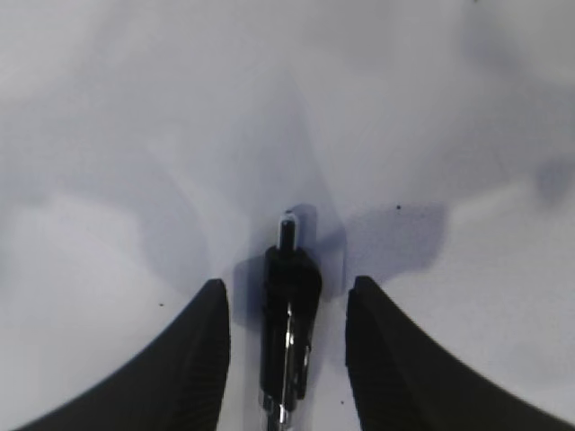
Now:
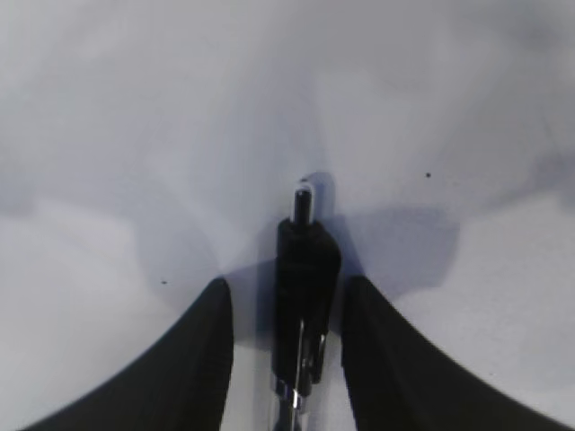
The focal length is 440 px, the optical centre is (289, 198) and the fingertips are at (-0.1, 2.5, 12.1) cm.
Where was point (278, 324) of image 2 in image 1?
[266, 341]
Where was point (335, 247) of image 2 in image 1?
[316, 271]
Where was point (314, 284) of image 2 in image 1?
[297, 304]
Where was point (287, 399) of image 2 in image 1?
[274, 414]
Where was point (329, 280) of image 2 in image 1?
[312, 300]
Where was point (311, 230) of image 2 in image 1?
[294, 257]
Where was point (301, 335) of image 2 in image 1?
[286, 354]
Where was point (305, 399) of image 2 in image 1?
[291, 413]
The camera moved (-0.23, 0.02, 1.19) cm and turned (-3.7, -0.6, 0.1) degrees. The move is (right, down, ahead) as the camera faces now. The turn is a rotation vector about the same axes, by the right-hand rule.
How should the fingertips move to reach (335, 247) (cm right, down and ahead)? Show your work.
In image 1: (316, 271)
Lens distortion: small, but the parallax is too slight for a reliable depth
Depth ≈ 10.8 cm
Right of the camera = (x - centre x) * depth / focal length = (335 - 289) * 10.8 / 440 = 1.1 cm
Down from the camera = (y - centre y) * depth / focal length = (247 - 198) * 10.8 / 440 = 1.2 cm
From the fingertips = (right, down, depth) - fingertips = (1.1, 1.2, 10.8) - (-0.1, 2.5, 12.1) = (1.2, -1.3, -1.3) cm
Between the fingers? maybe
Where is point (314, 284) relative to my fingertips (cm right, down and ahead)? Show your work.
In image 1: (297, 304)
Lens distortion: small, but the parallax is too slight for a reliable depth
Depth ≈ 10.7 cm
Right of the camera = (x - centre x) * depth / focal length = (314 - 289) * 10.7 / 440 = 0.6 cm
Down from the camera = (y - centre y) * depth / focal length = (284 - 198) * 10.7 / 440 = 2.1 cm
From the fingertips = (right, down, depth) - fingertips = (0.6, 2.1, 10.7) - (-0.1, 2.5, 12.1) = (0.7, -0.4, -1.4) cm
Between the fingers? maybe
